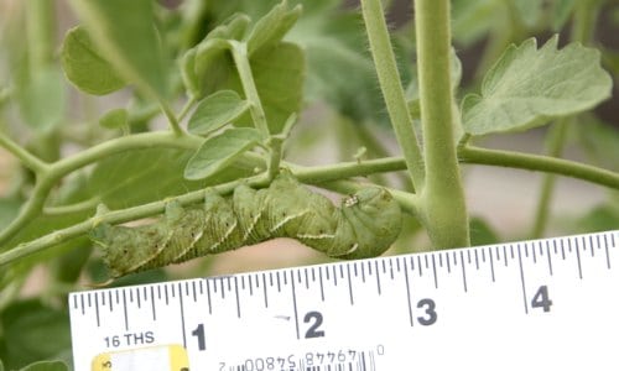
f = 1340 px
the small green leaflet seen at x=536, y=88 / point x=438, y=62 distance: 1.0 inches
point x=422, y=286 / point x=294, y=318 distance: 1.4 inches
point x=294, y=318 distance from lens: 13.8 inches
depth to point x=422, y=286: 13.7 inches
